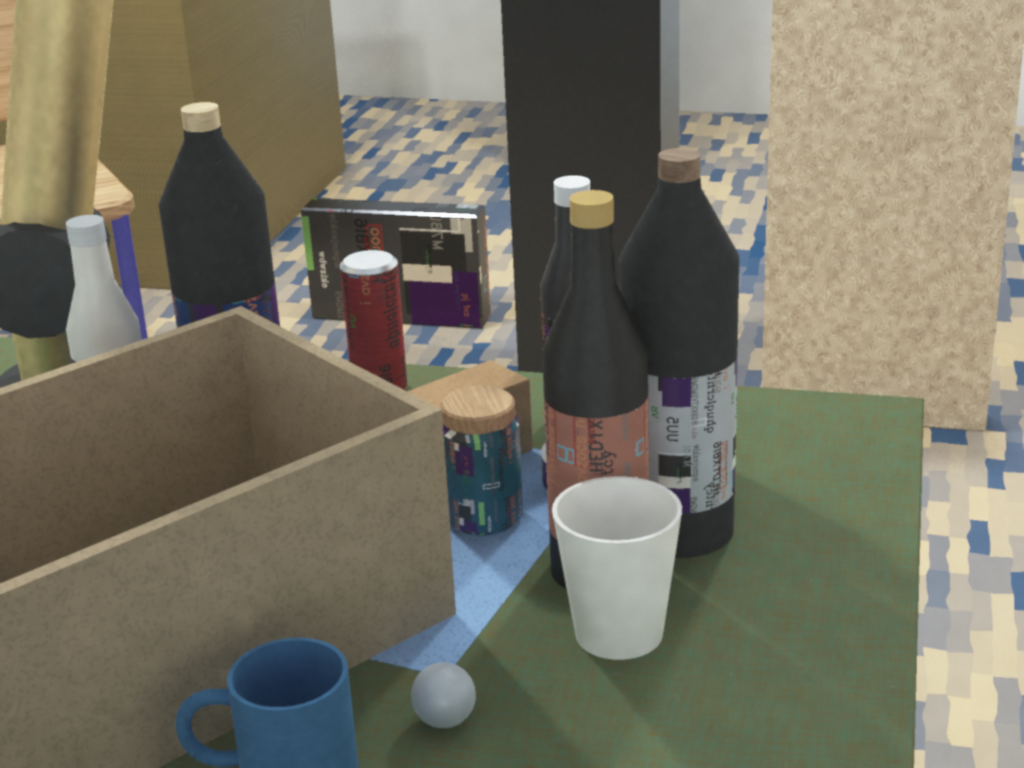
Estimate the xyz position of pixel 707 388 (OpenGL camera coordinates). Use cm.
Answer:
(14.4, -0.3, -117.3)

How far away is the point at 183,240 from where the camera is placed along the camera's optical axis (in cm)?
130.6

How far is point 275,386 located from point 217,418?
0.214 ft

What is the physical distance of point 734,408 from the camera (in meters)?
1.206

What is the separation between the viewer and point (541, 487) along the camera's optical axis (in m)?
1.341

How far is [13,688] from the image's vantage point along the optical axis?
0.944m

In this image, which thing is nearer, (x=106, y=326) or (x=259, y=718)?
(x=259, y=718)

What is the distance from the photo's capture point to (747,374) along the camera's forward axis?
2.878 meters

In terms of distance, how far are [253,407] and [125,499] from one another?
0.414ft

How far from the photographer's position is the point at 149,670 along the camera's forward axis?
3.304ft

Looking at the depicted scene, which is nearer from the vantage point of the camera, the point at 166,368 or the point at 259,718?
the point at 259,718

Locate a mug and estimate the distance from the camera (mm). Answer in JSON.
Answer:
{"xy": [281, 729], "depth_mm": 958}

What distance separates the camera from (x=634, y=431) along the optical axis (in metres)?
1.142

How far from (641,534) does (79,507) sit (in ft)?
1.427

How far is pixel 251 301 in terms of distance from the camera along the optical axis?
1337 mm

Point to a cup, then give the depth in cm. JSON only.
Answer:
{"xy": [618, 571], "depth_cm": 107.6}

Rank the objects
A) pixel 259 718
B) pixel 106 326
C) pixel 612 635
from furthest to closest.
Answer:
pixel 106 326 → pixel 612 635 → pixel 259 718

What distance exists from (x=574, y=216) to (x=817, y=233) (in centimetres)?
154.4

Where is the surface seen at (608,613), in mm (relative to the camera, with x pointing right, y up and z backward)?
(66, -158, -1098)
